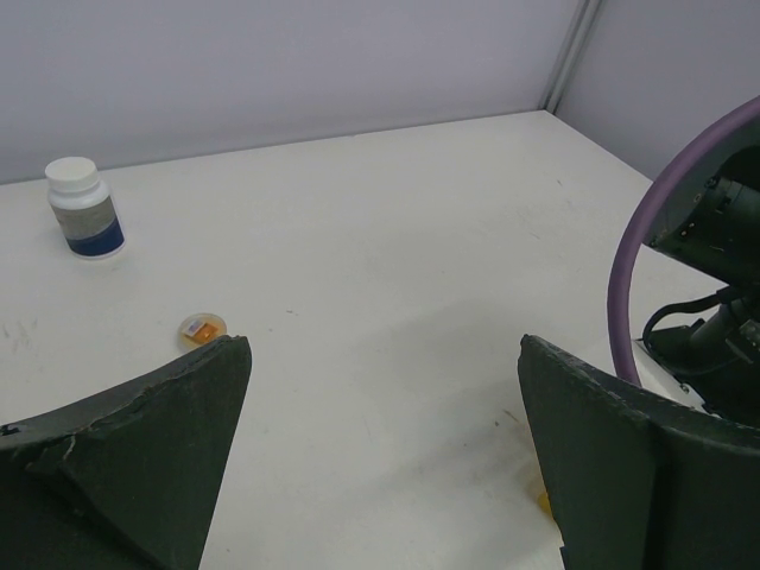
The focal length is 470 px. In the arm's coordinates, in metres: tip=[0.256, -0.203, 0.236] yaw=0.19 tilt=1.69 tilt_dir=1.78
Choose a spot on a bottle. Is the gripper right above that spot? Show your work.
Bottle: pixel (77, 195)
Spot straight below the gripper: (330, 560)
Error right in the picture ≈ -0.252 m
Error up in the picture ≈ 0.249 m
Picture right, in the arm's axes = (cos(yaw), sin(yaw)) = (cos(0.19), sin(0.19)) = (0.982, 0.189)
Picture up, in the arm's axes = (-sin(yaw), cos(yaw)) = (-0.189, 0.982)
Move = error right * picture right + error up * picture up = -0.252 * (0.982, 0.189) + 0.249 * (-0.189, 0.982) = (-0.295, 0.197) m
Target = tip + move = (0.256, -0.203) + (-0.295, 0.197) = (-0.039, -0.006) m
Length of the move = sqrt((-0.295)^2 + 0.197^2) = 0.355 m
Lined up (within 0.02 m)? 0.355 >= 0.02, so no
